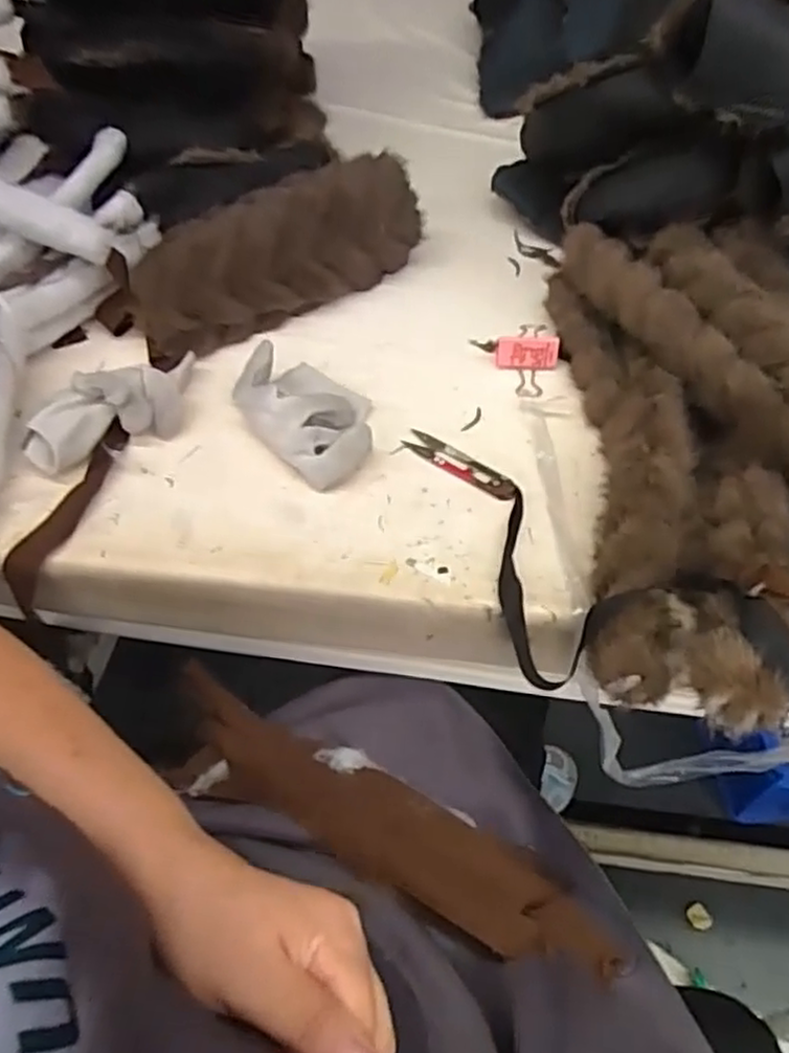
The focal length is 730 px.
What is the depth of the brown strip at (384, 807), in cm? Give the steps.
Edge pixels: (186, 714), (624, 963)
True span ≈ 36.4 cm
Span in pixels = √((624 - 186)² + (963 - 714)²) = 504 px
Depth = focal length · true span / span in pixels = 730 · 36.4 / 504 = 52.7 cm
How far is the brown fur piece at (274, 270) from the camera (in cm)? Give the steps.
Edge pixels: (131, 314), (418, 199)
True span ≈ 29.0 cm
Span in pixels = √((418 - 131)² + (314 - 199)²) = 309 px
Depth = focal length · true span / span in pixels = 730 · 29.0 / 309 = 68.5 cm
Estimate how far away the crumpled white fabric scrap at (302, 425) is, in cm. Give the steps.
Edge pixels: (236, 382), (366, 460)
True span ≈ 12.0 cm
Span in pixels = √((366 - 236)² + (460 - 382)²) = 152 px
Depth = focal length · true span / span in pixels = 730 · 12.0 / 152 = 57.6 cm
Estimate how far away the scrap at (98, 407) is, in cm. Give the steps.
Edge pixels: (24, 438), (187, 385)
True span ≈ 13.7 cm
Span in pixels = √((187 - 24)² + (438 - 385)²) = 171 px
Depth = focal length · true span / span in pixels = 730 · 13.7 / 171 = 58.5 cm
